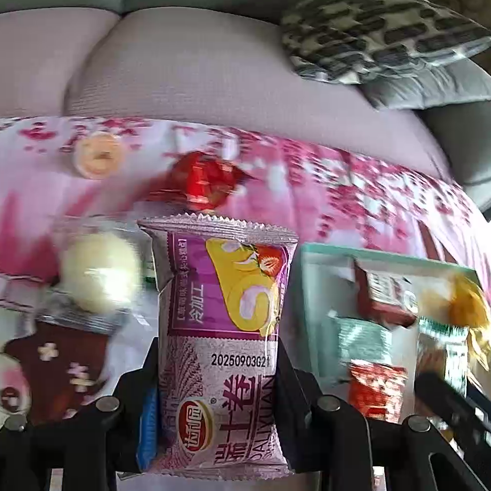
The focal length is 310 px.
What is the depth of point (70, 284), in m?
0.188
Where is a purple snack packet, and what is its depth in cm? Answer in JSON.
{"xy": [222, 272], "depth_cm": 9.8}
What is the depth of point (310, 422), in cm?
7.5
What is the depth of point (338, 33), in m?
0.409
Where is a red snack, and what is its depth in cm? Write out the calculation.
Pixel: (199, 181)
Edges: (173, 165), (220, 204)
Size in the image = √((220 - 173)² + (204 - 165)²) = 61 px
True size ≈ 5.1 cm
Distance = focal length × true size / size in the image = 310 × 5.1 / 61 = 25.9 cm
